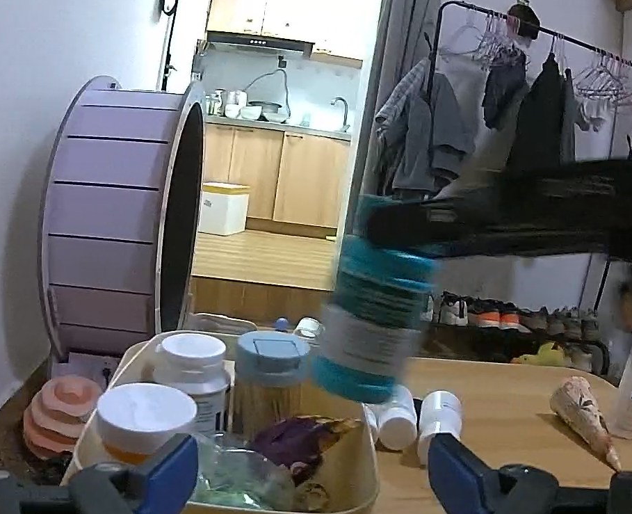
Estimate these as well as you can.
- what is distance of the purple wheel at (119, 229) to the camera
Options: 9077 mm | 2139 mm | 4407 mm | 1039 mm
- 1039 mm
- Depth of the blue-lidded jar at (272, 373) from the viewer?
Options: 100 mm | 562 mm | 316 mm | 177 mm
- 316 mm
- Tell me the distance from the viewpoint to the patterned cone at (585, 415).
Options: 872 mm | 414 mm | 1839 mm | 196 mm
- 414 mm
